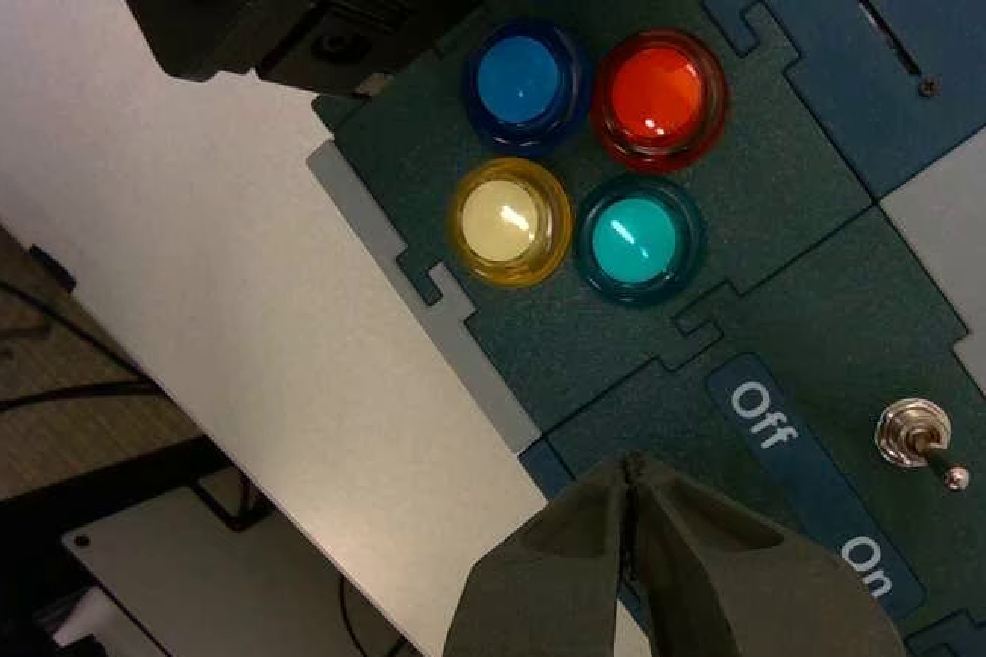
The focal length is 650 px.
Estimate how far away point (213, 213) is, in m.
0.28
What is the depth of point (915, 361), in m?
0.15
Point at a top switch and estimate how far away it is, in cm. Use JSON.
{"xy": [915, 443], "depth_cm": 14.9}
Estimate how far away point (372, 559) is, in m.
0.29
